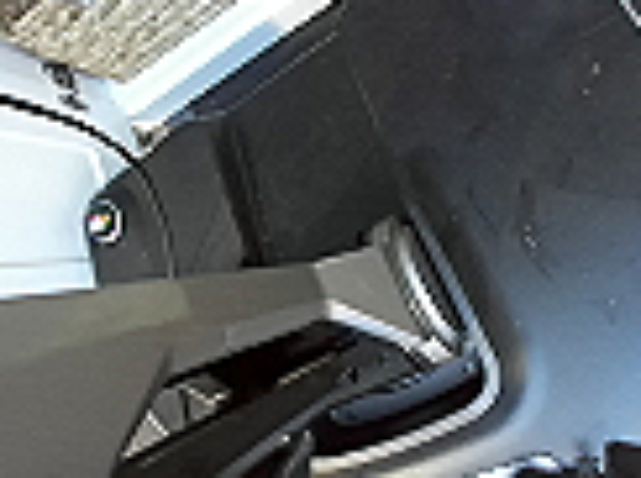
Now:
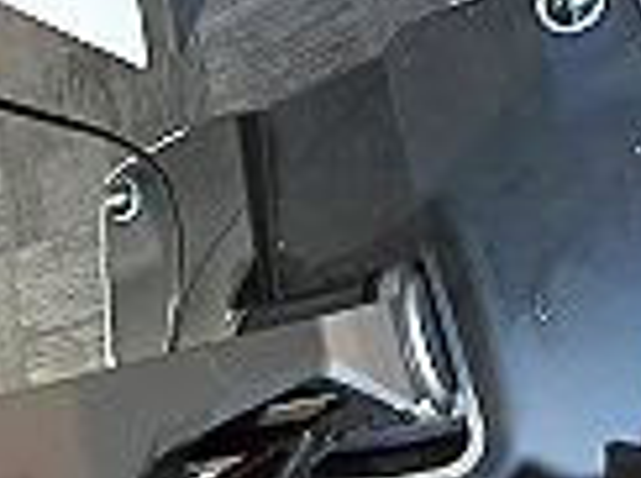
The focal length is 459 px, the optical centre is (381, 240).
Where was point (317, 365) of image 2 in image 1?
[319, 307]
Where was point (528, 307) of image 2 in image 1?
[517, 238]
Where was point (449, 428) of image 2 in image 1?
[462, 375]
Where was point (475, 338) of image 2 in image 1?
[471, 277]
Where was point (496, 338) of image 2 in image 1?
[492, 275]
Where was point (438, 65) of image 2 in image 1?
[389, 28]
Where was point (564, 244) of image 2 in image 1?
[540, 170]
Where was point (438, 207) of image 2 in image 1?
[412, 162]
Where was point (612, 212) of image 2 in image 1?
[579, 131]
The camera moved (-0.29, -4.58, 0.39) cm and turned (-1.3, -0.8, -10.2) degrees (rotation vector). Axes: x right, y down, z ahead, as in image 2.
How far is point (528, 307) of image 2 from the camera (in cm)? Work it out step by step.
Same point in image 1: (517, 238)
Lens distortion: small
Corrected for the turn = (517, 238) rotated by (1.3, 0.8, 10.2) degrees = (523, 252)
Shift in y = 252 - 307 = -55 px
Pixels from centre = 252 - 240 = 12 px
Depth = (focal length × move down - pixels from centre × move ahead) / shift = (459 × (-4.58) - 12 × 0.39) / (-55) = (-2102.22 - 4.68) / (-55) = -2106.9 / (-55) = 38.3 cm
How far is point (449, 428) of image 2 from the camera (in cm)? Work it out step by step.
Same point in image 1: (462, 375)
Lens distortion: small
Corrected for the turn = (462, 375) rotated by (1.3, 0.8, 10.2) degrees = (444, 377)
Shift in y = 377 - 428 = -51 px
Pixels from centre = 377 - 240 = 137 px
Depth = (focal length × move down - pixels from centre × move ahead) / shift = (459 × (-4.58) - 137 × 0.39) / (-51) = (-2102.22 - 53.43) / (-51) = -2155.65 / (-51) = 42.3 cm
